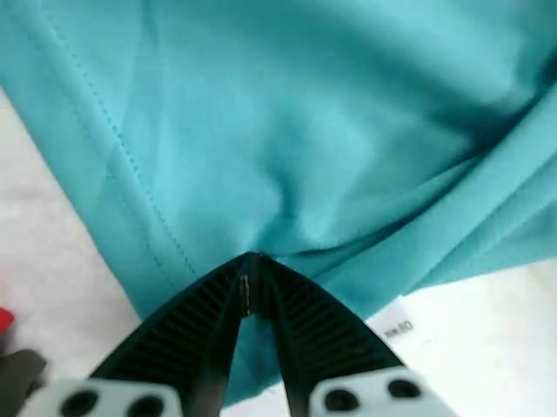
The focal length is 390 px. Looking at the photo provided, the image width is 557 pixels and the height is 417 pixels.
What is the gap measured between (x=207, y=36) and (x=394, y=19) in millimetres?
55

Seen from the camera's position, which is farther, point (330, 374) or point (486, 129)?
point (486, 129)

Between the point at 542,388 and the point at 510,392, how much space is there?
0.44 inches

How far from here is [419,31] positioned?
4.57 inches

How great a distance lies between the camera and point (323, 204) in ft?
0.432

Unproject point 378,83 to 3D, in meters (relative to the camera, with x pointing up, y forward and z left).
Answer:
(0.039, 0.125, -0.032)

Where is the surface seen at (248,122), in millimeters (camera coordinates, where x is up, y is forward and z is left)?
(27, 127, 10)

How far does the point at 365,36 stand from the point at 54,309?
13.3cm

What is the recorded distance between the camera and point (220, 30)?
118 mm

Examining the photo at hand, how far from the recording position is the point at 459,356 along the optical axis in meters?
0.139

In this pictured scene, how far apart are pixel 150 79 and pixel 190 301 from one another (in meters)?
0.069

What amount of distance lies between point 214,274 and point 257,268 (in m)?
0.014

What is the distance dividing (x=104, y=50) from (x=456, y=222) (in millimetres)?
126

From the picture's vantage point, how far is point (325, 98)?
0.126 meters

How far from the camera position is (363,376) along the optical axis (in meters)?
0.077

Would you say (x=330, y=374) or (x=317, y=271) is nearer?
(x=330, y=374)

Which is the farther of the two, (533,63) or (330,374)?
(533,63)

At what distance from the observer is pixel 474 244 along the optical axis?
0.137 metres

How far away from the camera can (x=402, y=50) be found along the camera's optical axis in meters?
0.118

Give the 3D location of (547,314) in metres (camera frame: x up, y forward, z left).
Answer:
(-0.038, 0.137, -0.094)

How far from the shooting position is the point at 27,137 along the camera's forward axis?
12.0 centimetres
